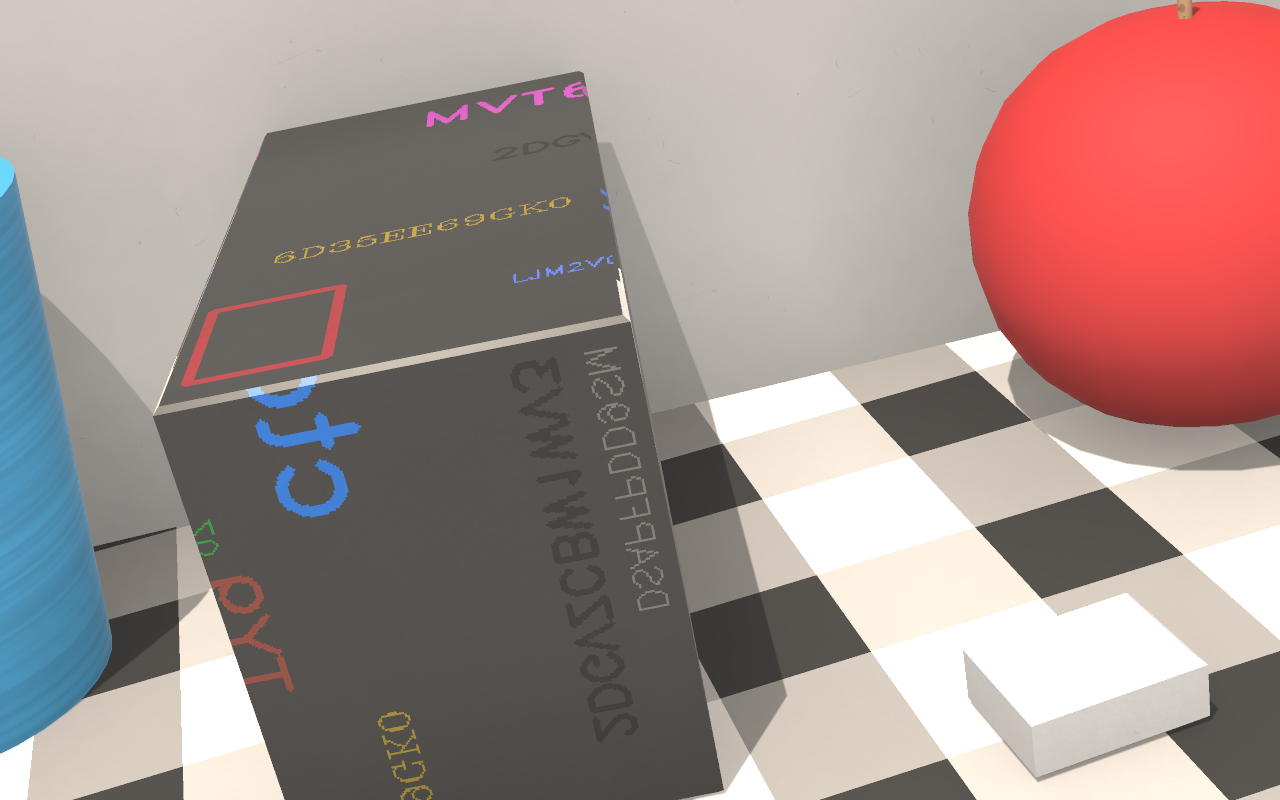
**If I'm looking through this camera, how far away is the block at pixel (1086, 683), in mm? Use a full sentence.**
Seen from the camera, the block at pixel (1086, 683) lies at a depth of 246 millimetres.

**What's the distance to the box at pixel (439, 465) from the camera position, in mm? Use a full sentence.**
The distance from the camera to the box at pixel (439, 465) is 229 millimetres.

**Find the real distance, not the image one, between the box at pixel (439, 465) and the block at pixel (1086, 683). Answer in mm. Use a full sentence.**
Going straight from the box at pixel (439, 465) to the block at pixel (1086, 683) covers 98 millimetres.

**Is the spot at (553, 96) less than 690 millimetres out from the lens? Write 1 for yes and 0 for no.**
1

